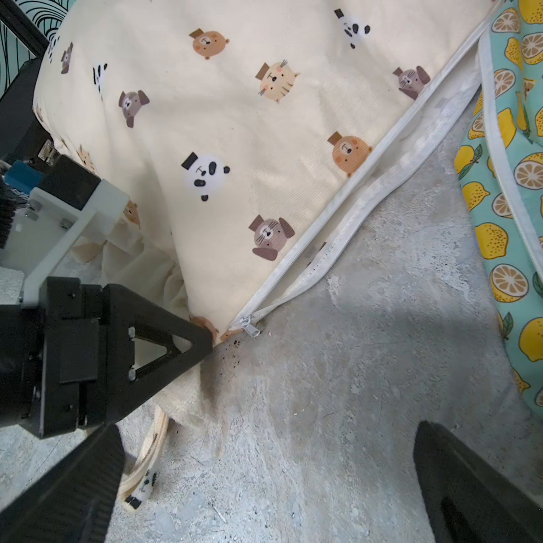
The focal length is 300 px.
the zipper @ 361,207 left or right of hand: right
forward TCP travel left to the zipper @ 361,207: 175mm
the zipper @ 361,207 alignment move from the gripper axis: right by 81mm, up by 22mm
